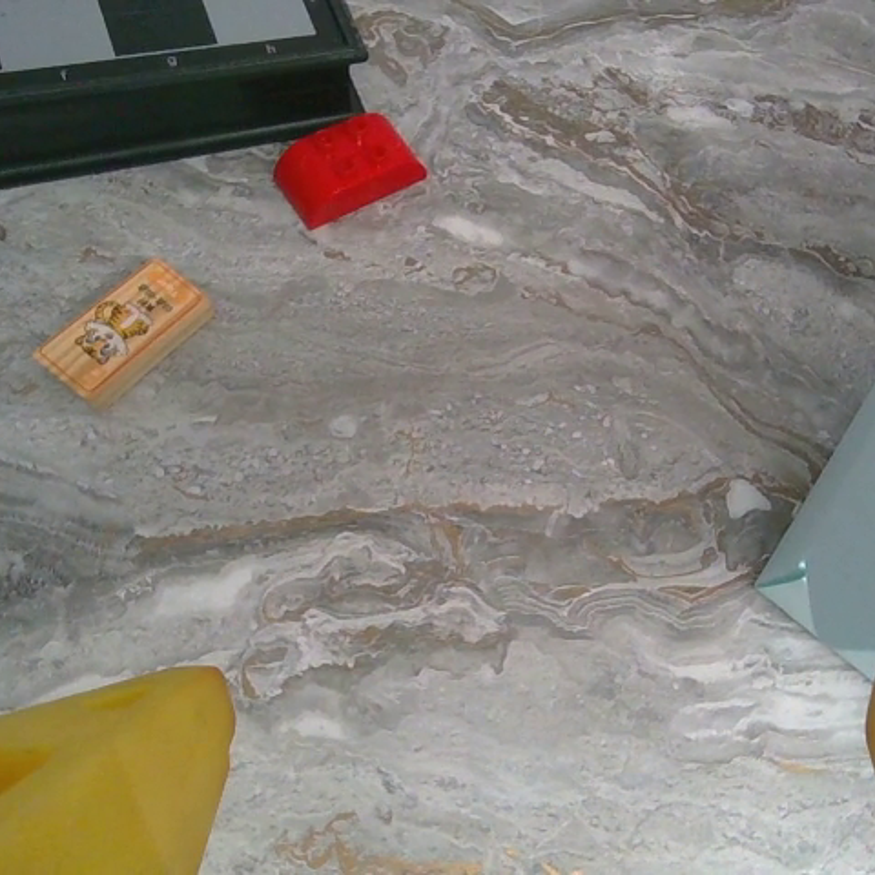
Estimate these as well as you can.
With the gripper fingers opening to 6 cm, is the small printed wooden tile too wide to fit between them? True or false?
False
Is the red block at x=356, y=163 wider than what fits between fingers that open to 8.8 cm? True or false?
False
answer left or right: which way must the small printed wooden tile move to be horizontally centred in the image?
Right
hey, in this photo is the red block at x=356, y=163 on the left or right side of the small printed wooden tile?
Right
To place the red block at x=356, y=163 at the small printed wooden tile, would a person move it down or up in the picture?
Down
